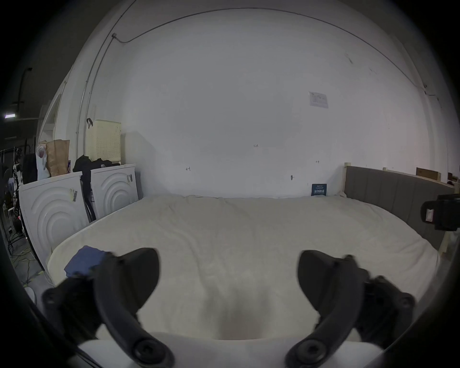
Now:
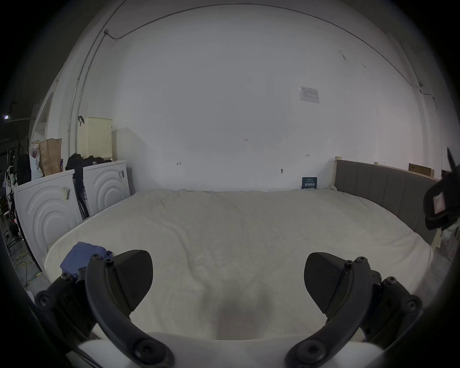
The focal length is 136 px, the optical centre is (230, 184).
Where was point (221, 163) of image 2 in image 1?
[231, 169]
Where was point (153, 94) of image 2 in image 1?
[162, 99]
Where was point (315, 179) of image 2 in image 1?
[324, 186]
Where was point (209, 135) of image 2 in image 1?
[219, 140]
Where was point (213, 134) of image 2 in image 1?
[223, 140]
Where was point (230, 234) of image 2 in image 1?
[241, 242]
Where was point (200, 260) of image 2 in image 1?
[211, 269]
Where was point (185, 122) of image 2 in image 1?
[195, 128]
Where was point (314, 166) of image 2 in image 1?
[323, 172]
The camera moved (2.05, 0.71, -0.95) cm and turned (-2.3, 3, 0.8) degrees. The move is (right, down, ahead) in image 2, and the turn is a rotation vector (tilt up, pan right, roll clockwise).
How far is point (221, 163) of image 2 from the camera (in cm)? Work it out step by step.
Match in image 1: (231, 169)
Lens distortion: small
With the camera's turn undone = (231, 169) rotated by (2.3, -3, -0.8) degrees = (224, 163)
Disparity in x = 224 − 221 = 3 px, too small to triangulate
Depth ≈ 122.5 cm
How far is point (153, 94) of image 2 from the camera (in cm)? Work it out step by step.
Match in image 1: (162, 99)
Lens distortion: too large to triangulate
Depth ≈ 109.5 cm
